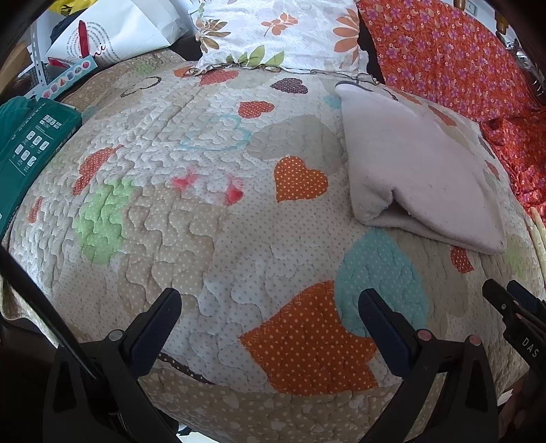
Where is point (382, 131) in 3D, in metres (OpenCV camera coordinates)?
(0.110, -0.096, 0.170)

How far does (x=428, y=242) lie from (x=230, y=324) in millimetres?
182

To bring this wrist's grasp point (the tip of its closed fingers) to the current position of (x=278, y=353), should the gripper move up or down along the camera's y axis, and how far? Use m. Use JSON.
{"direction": "down", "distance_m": 0.046}

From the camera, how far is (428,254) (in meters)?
0.148

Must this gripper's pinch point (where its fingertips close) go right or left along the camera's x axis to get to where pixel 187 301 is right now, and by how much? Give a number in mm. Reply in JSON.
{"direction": "left", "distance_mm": 57}

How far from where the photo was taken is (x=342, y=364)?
0.113 meters

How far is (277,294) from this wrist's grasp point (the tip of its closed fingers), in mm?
12

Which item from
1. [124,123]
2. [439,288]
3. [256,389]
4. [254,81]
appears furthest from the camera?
[254,81]

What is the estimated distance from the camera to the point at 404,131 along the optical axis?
18.4 cm

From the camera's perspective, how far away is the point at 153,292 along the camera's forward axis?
5.17 inches

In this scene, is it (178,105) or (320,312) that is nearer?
(320,312)

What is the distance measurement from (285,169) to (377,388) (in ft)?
0.681

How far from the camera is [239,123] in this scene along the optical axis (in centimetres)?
25.5

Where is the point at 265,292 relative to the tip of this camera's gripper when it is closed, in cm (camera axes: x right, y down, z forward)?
(-0.3, 0.8, 0.6)

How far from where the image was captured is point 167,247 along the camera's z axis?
14.8 centimetres

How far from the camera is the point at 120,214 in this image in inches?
6.29

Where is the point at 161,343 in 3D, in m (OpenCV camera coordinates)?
(-0.051, 0.054, 0.077)

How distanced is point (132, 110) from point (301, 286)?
40.8 cm

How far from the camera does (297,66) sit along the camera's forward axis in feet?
1.190

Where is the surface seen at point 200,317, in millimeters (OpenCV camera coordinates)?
(-47, 60, 126)

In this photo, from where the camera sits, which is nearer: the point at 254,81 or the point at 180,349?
the point at 180,349

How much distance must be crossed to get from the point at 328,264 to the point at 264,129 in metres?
0.189

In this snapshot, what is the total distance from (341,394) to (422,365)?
3.58 inches

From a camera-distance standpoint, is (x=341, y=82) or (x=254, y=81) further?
(x=254, y=81)

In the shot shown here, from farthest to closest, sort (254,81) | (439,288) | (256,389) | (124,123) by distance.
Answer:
(254,81), (124,123), (439,288), (256,389)

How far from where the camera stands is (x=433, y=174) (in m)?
0.155

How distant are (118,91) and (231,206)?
0.514 m
